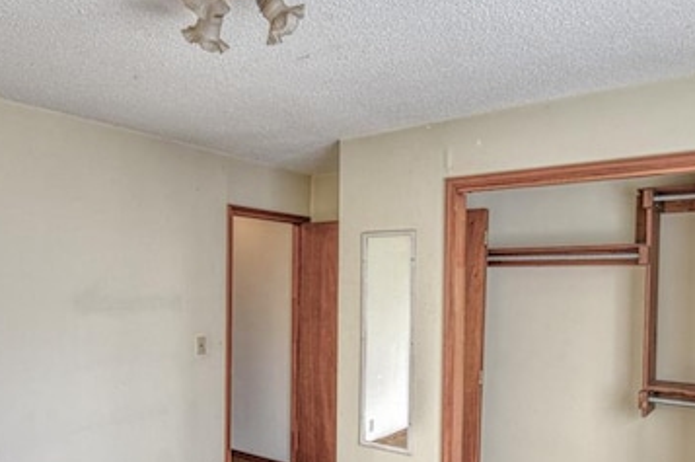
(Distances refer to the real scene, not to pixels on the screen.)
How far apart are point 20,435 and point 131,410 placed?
66 centimetres

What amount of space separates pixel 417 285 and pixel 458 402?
668 millimetres

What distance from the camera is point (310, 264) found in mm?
4699

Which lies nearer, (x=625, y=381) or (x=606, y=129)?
(x=606, y=129)

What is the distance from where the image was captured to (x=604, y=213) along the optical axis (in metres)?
3.59

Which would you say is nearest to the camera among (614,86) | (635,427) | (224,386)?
(614,86)

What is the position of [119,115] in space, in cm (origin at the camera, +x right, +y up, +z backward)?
(-122, 60, -322)

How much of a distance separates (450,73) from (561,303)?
1.74 meters

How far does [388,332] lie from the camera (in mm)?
3495

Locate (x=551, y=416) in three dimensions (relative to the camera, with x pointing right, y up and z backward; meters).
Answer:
(1.23, -1.12, -3.65)

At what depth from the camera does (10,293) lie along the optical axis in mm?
2886

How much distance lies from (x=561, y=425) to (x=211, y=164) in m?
2.74

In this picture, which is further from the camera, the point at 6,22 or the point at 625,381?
the point at 625,381

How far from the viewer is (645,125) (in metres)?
2.76

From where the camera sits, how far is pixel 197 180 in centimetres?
391

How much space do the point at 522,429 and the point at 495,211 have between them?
1382 mm

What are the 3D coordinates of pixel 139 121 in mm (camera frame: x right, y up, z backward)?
(-1152, 592, -3331)

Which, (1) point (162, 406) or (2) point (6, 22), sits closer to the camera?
(2) point (6, 22)

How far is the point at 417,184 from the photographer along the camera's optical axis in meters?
3.41

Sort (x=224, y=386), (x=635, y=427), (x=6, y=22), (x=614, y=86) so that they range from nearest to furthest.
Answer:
(x=6, y=22) < (x=614, y=86) < (x=635, y=427) < (x=224, y=386)

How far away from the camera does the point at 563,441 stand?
11.8 ft

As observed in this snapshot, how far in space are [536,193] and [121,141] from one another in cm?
250

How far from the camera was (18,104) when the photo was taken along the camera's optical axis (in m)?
2.98
